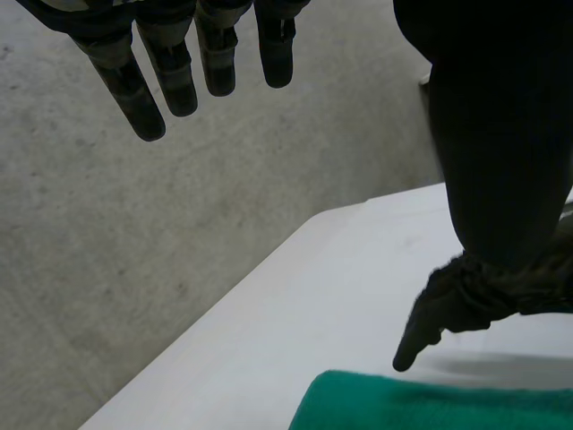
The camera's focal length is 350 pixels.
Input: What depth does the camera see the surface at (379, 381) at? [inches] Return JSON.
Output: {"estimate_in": 12.1}
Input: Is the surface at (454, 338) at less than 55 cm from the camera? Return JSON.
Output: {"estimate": true}
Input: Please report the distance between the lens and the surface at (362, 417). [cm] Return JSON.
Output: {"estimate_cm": 27.8}
